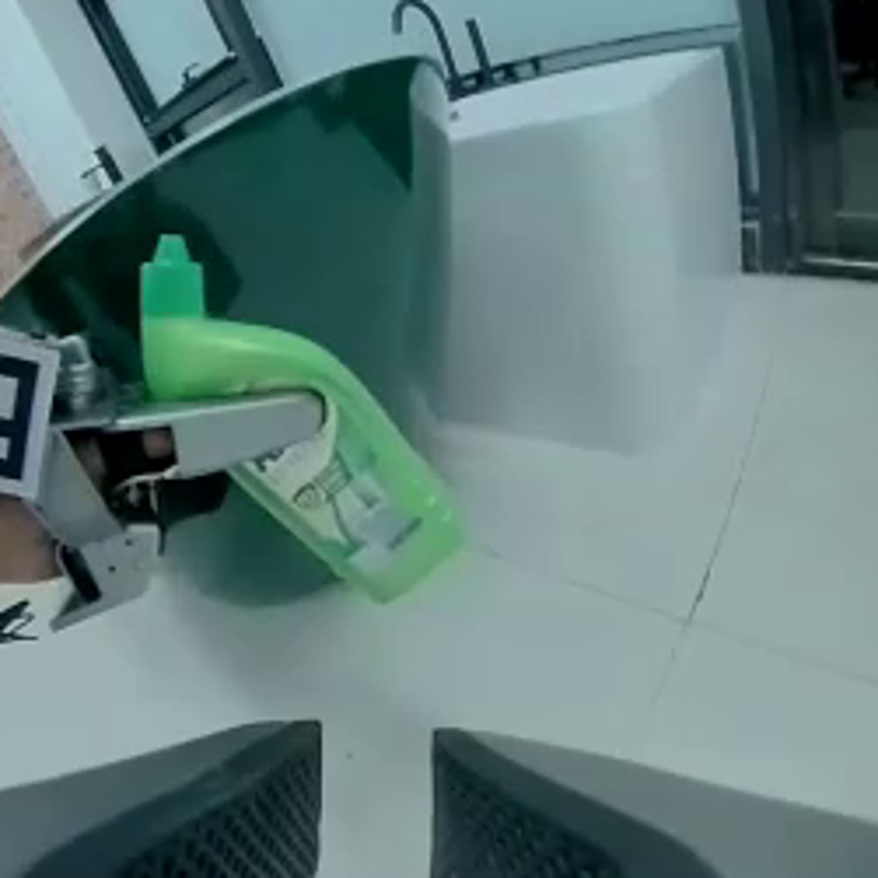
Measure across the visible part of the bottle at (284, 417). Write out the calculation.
Real span ~ 23.8 cm
Opposite edges: (142, 275), (436, 569)
Apparent span = sqrt((436 - 142)**2 + (569 - 275)**2) = 416 px
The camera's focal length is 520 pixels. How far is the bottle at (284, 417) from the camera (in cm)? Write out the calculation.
Distance = focal length * real span / apparent span = 520 * 23.8 / 416 = 29.8 cm
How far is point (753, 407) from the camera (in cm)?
83.0
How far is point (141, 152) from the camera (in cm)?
217.7
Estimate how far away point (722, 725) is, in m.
0.512
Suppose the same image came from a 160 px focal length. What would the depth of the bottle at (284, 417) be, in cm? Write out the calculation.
Distance = focal length * real span / apparent span = 160 * 23.8 / 416 = 9.2 cm
